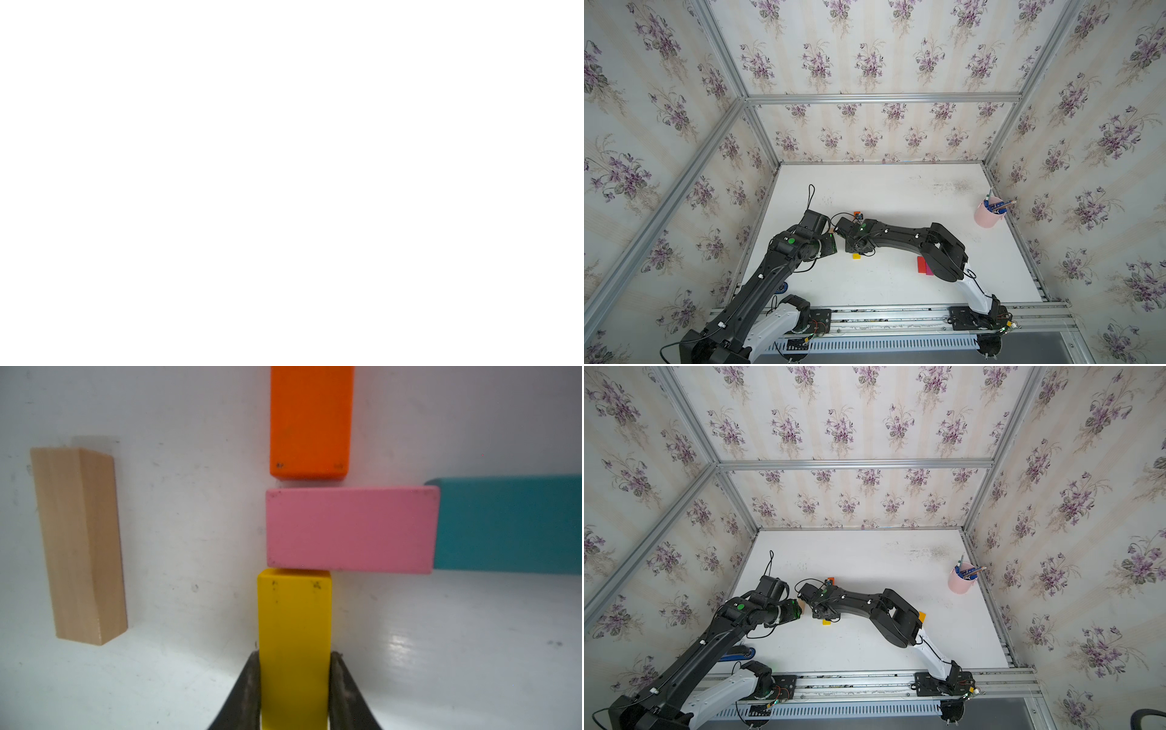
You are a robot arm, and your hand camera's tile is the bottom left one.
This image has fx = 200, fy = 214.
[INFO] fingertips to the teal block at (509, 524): 0.09 m.
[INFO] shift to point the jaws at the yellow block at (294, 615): 0.00 m to the left, 0.03 m up.
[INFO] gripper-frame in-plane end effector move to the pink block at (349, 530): 0.02 m to the right, 0.06 m up.
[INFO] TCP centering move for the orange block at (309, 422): 0.00 m to the right, 0.09 m up.
